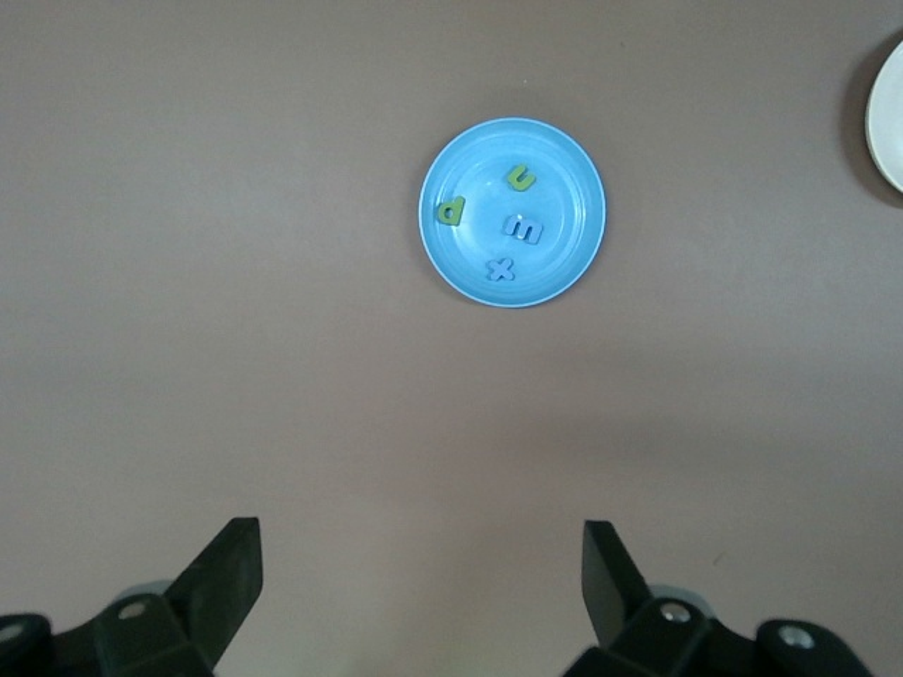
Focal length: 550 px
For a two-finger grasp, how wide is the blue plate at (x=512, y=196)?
19.8 centimetres.
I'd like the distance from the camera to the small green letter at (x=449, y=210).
60.0 centimetres.
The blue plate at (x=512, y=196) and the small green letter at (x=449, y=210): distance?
7.2 centimetres.
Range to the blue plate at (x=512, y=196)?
60.2 centimetres.
